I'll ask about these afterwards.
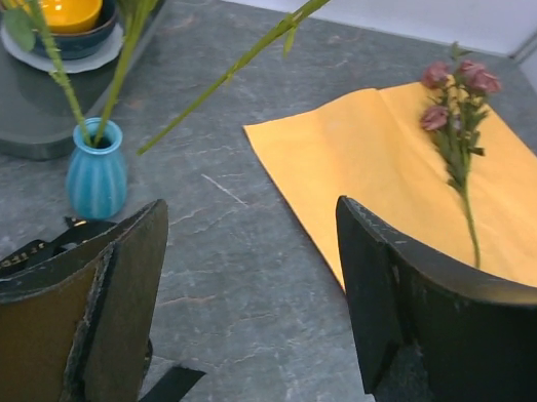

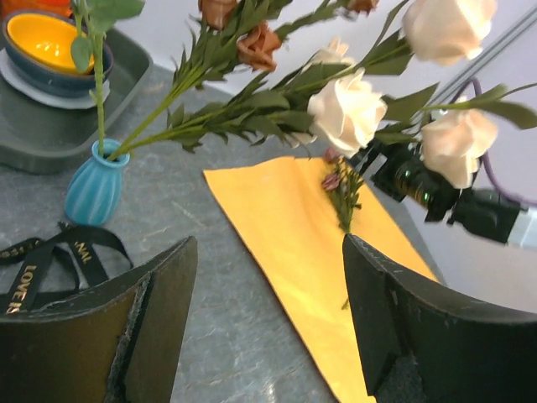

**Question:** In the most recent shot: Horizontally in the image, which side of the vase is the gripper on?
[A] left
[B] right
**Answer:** B

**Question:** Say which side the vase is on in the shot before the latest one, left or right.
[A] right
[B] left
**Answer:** B

